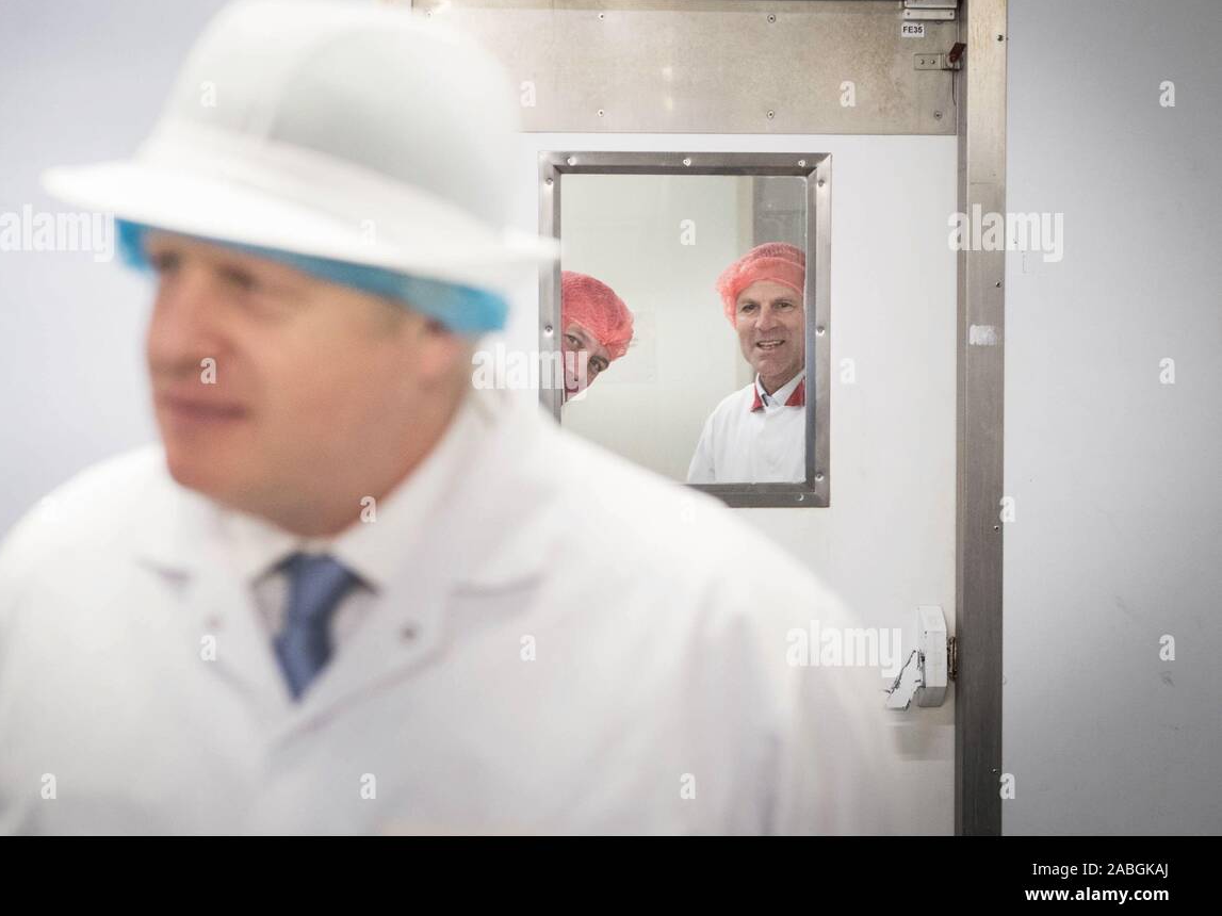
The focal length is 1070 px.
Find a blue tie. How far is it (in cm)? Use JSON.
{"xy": [309, 616], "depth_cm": 65.4}
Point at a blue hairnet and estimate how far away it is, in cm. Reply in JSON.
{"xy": [359, 276], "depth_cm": 62.5}
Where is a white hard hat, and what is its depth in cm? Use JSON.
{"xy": [330, 144], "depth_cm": 60.5}
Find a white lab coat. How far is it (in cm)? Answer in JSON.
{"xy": [437, 675], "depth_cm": 65.8}
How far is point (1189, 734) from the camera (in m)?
0.74
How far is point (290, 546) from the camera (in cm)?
65.4
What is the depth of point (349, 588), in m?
0.66
